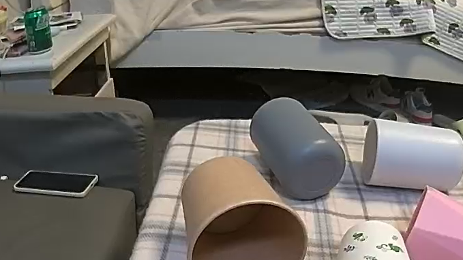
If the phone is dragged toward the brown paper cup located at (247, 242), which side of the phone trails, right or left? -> Left.
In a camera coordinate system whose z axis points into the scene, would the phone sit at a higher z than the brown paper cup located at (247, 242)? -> Yes.
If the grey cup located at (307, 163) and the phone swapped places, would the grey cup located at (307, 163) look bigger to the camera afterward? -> No.
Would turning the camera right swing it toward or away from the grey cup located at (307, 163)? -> Toward.
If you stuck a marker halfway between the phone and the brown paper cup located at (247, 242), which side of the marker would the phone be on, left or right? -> Left.
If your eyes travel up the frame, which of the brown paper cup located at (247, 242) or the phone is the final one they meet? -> The phone.
